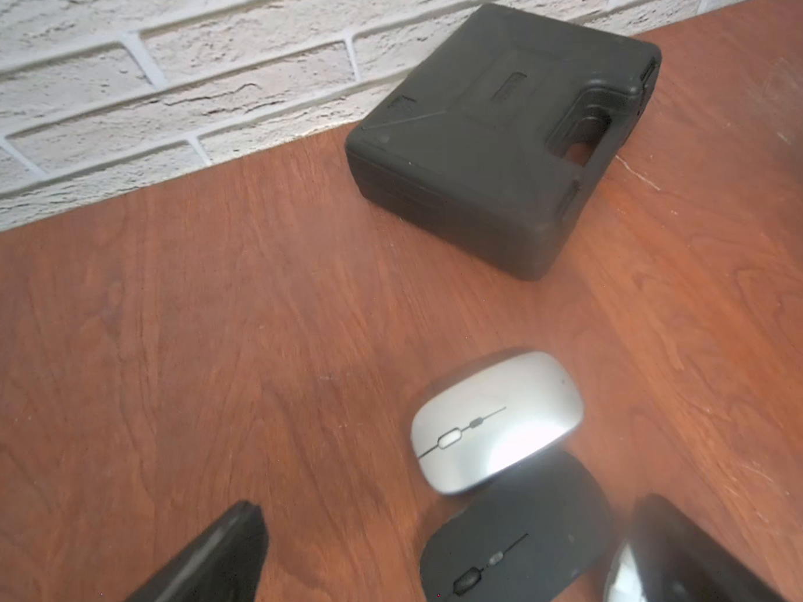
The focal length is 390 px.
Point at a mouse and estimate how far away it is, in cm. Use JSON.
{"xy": [513, 407], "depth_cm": 24.1}
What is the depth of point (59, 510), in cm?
25.9
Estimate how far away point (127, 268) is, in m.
0.36
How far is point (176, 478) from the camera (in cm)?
26.3
